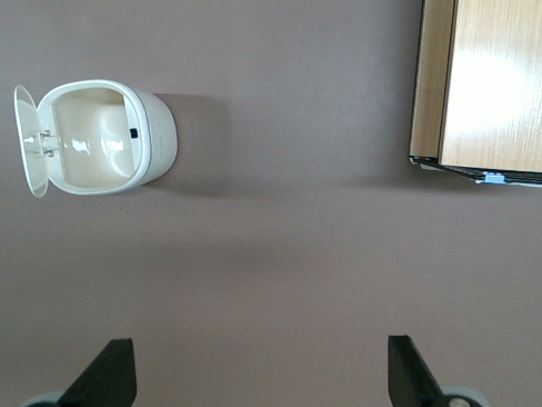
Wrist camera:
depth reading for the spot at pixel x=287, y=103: 59.7 centimetres.
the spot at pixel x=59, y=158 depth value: 50.6 centimetres.
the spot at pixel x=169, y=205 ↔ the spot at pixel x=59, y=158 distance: 17.4 centimetres.
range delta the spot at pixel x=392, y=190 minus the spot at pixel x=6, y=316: -9.6 centimetres.
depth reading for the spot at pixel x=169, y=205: 64.0 centimetres.
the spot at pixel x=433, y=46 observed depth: 54.6 centimetres.
